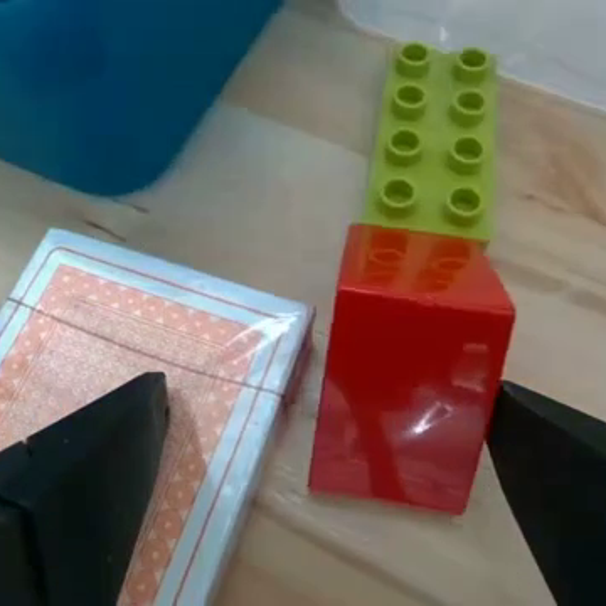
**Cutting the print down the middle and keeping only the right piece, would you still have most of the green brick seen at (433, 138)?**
yes

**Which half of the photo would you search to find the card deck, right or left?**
left

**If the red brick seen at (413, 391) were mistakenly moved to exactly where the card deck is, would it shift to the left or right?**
left

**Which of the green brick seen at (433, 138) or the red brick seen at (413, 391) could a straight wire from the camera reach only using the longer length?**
the green brick

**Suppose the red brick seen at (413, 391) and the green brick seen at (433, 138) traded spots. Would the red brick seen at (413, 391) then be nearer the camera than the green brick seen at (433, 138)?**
no

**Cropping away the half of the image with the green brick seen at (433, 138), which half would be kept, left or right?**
left

